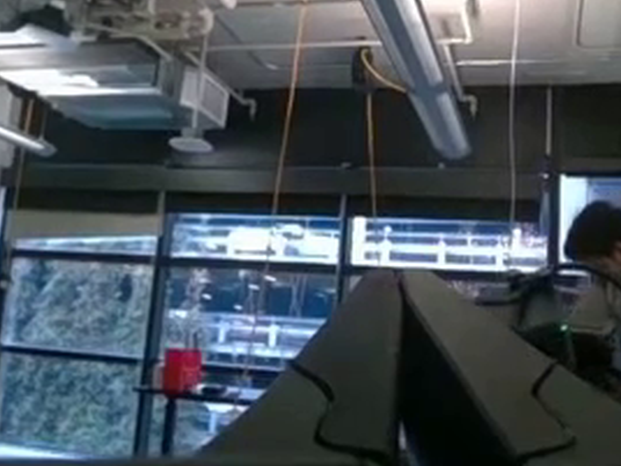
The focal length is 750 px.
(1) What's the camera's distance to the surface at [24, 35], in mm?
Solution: 4251 mm
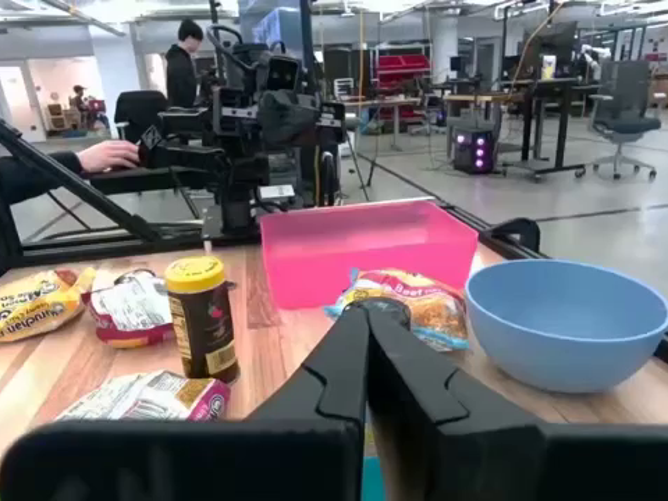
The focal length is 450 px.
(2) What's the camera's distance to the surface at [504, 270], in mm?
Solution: 439 mm
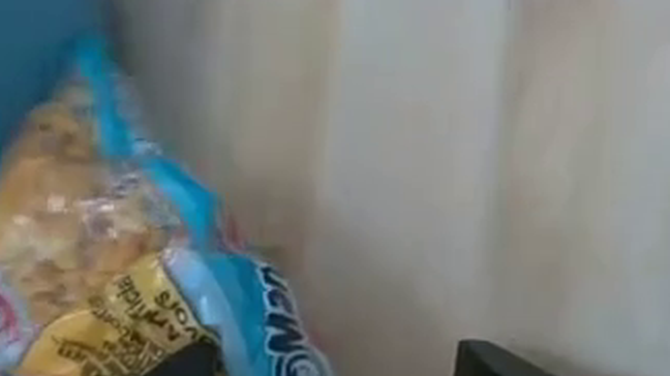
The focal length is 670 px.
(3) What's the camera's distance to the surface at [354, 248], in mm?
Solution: 139 mm
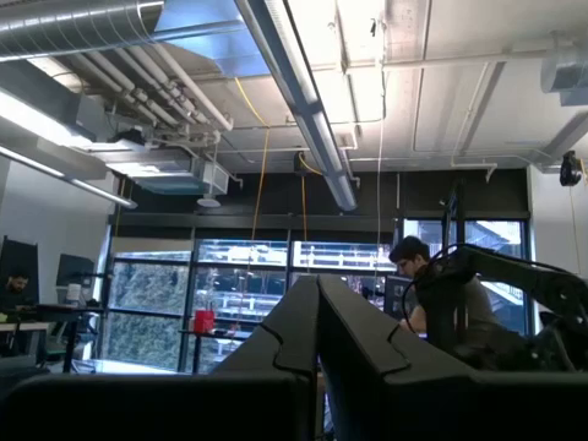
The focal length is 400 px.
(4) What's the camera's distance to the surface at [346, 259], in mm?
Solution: 4817 mm
